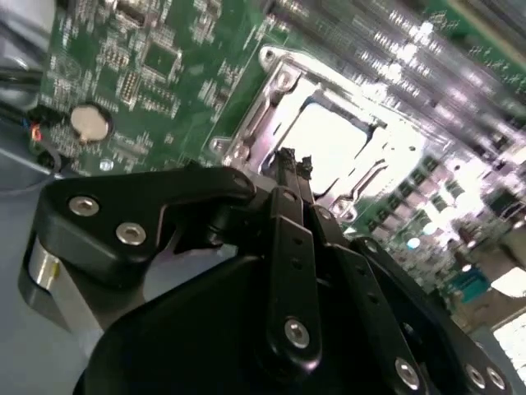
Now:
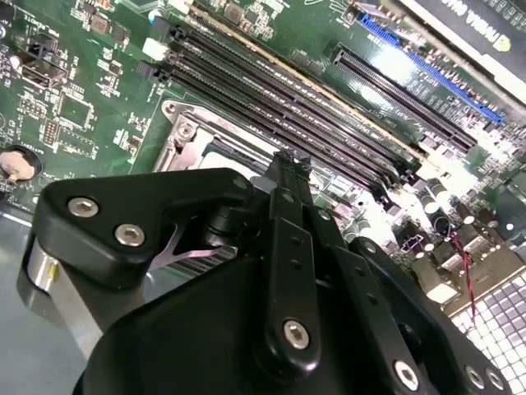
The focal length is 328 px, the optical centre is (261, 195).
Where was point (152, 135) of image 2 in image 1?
[242, 88]
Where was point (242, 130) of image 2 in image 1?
[344, 81]
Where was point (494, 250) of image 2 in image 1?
out of view
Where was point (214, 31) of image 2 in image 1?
out of view
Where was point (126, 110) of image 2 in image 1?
[217, 59]
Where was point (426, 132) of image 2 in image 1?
out of view
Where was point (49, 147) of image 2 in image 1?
[126, 104]
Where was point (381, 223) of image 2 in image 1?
[477, 190]
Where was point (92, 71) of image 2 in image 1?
[187, 12]
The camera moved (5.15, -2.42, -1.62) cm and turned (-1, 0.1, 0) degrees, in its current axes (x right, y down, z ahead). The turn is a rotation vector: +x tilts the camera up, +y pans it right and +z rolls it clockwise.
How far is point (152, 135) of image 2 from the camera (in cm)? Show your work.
Match in image 1: (242, 88)
Lens distortion: small
Without the rotation = (242, 88) rotated by (1, -0.1, 0) degrees = (241, 82)
Parallax in x = 241 - 152 = 89 px
Pixels from centre = 241 - 261 = -20 px
Depth = (focal length × move right - pixels from centre × move ahead) / parallax = (328 × 5.15 - (-20) × (-1.62)) / 89 = (1689.2 - 32.4) / 89 = 1656.8 / 89 = 18.6 cm
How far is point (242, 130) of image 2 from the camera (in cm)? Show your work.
Match in image 1: (344, 81)
Lens distortion: small
Without the rotation = (344, 81) rotated by (1, -0.1, 0) degrees = (344, 75)
Parallax in x = 344 - 242 = 102 px
Pixels from centre = 344 - 261 = 83 px
Depth = (focal length × move right - pixels from centre × move ahead) / parallax = (328 × 5.15 - 83 × (-1.62)) / 102 = (1689.2 - (-134.46)) / 102 = 1823.66 / 102 = 17.9 cm
